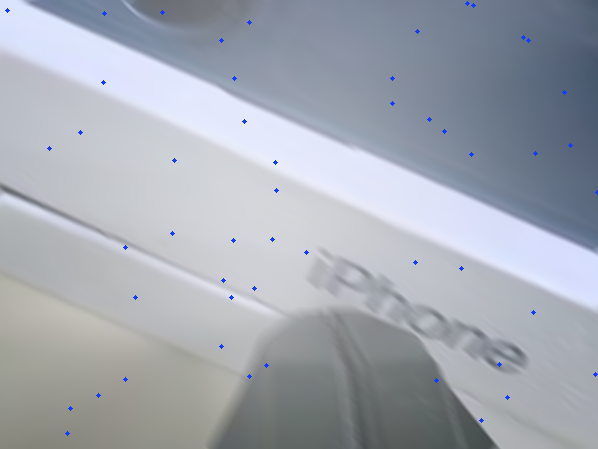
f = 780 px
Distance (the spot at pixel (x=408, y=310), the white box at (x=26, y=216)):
5.2 centimeters.
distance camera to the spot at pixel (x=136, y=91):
8.7 centimeters.
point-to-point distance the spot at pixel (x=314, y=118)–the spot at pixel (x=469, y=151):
1.9 centimeters.
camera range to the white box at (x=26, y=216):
10.2 centimeters.
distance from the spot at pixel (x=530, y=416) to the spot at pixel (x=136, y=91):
6.4 centimeters.
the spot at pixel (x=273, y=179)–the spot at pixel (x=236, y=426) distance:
2.8 centimeters.
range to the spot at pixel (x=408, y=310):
9.3 centimeters.
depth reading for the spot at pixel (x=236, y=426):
7.2 centimeters.
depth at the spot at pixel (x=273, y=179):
8.6 centimeters.
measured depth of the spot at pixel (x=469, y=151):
9.4 centimeters.
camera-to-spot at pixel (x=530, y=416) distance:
10.0 centimeters.
